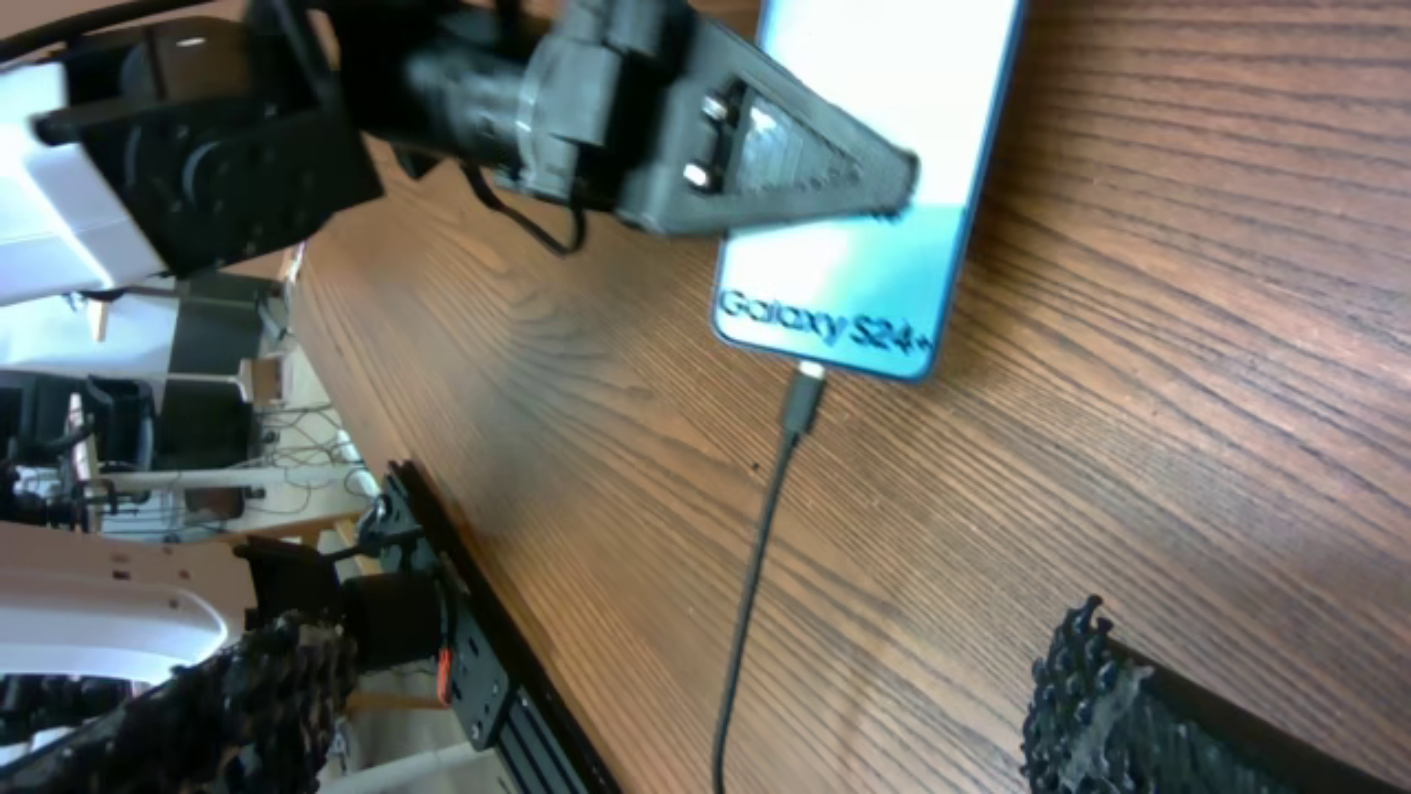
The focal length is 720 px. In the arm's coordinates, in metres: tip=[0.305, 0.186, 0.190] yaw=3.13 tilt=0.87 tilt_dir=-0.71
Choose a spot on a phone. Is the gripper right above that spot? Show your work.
Phone: pixel (834, 287)
Going straight down, the gripper lands at: (1100, 534)
Gap right in the image ~ -0.056 m
Gap up in the image ~ 0.079 m
Image right, in the arm's axes = (cos(yaw), sin(yaw)) = (cos(3.13), sin(3.13)) = (-1.000, 0.012)
Image up, in the arm's axes = (-sin(yaw), cos(yaw)) = (-0.012, -1.000)
Move = gap right * image right + gap up * image up = -0.056 * (-1.000, 0.012) + 0.079 * (-0.012, -1.000) = (0.055, -0.080) m
New position = tip + move = (0.305, 0.186) + (0.055, -0.080) = (0.360, 0.106) m
Length of the move = sqrt(0.055**2 + (-0.080)**2) = 0.097 m
Lined up (within 0.02 m)? 0.097 >= 0.02, so no
